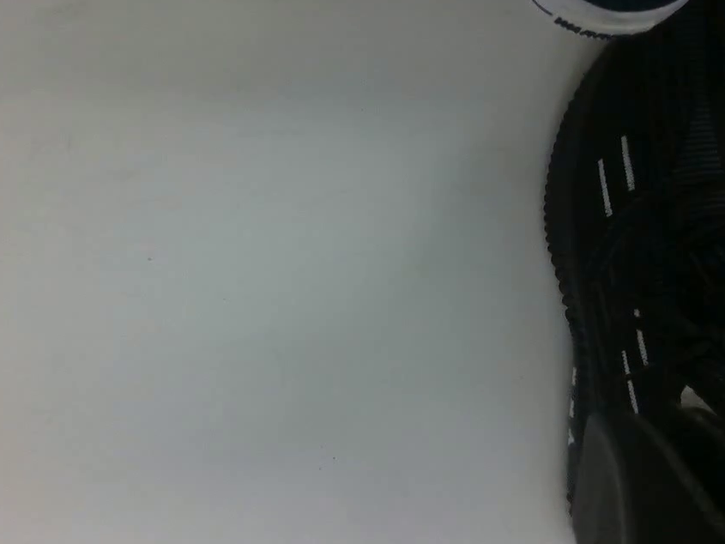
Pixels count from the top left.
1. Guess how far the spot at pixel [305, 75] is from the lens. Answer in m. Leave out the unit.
0.352
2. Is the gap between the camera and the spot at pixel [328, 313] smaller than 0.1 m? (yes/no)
no
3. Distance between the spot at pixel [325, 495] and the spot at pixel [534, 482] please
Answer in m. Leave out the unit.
0.097
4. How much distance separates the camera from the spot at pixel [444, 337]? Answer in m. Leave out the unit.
0.357
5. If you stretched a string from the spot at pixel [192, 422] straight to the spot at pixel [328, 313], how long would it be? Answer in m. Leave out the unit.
0.078
